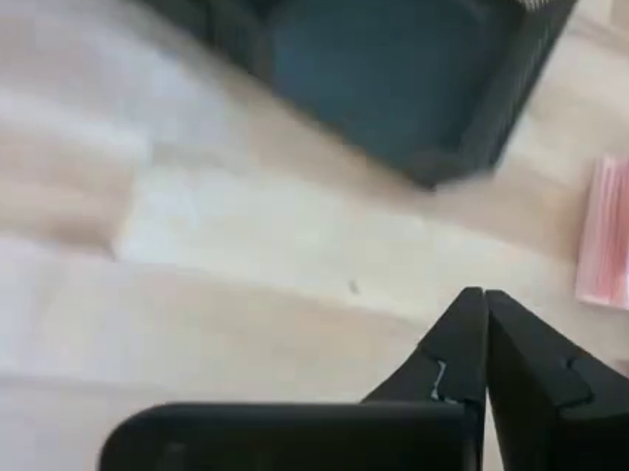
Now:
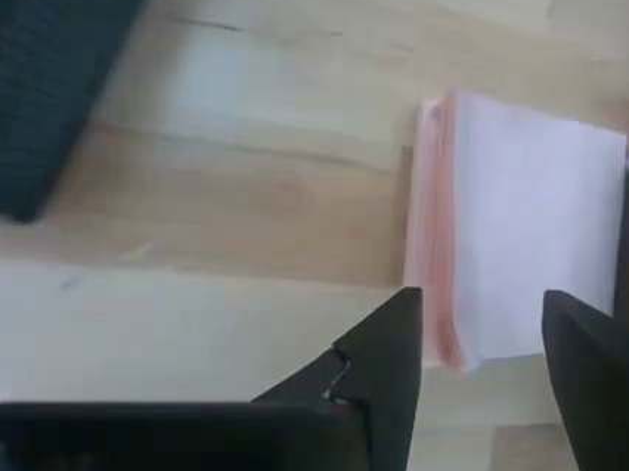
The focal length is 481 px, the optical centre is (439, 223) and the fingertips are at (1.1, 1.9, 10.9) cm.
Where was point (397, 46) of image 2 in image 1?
[589, 126]
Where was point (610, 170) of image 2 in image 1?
out of view
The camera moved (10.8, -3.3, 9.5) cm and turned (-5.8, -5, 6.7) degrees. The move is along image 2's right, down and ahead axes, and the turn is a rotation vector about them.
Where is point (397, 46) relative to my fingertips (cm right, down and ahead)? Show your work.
Match in image 1: (589, 126)
Lens distortion: small
Corrected for the turn = (589, 126) rotated by (5.8, 5, -6.7) degrees = (625, 50)
Disparity in x = 625 - 397 = 228 px
Pixels from centre = 625 - 439 = 186 px
Depth = (focal length * move right - pixels from centre * move ahead) / disparity = (481 * 10.8 - 186 * 9.5) / 228 = (5194.8 - 1767) / 228 = 3427.8 / 228 = 15.0 cm
Right of the camera = (x - centre x) * depth / focal length = (397 - 439) * 15.0 / 481 = -1.3 cm
Down from the camera = (y - centre y) * depth / focal length = (46 - 223) * 15.0 / 481 = -5.5 cm
From the fingertips = (right, down, depth) - fingertips = (-1.3, -5.5, 15.0) - (1.1, 1.9, 10.9) = (-2.4, -7.4, 4.1) cm
Would closing now pinch that exact spot? no
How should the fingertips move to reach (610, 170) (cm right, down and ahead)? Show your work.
Match in image 1: out of view, so can't triangulate
Estimated depth: about 16.3 cm
Right of the camera = (x - centre x) * depth / focal length = (610 - 439) * 16.3 / 481 = 5.8 cm
Down from the camera = (y - centre y) * depth / focal length = (170 - 223) * 16.3 / 481 = -1.8 cm
From the fingertips = (right, down, depth) - fingertips = (5.8, -1.8, 16.3) - (1.1, 1.9, 10.9) = (4.7, -3.7, 5.4) cm
Would closing now pinch that exact spot? no
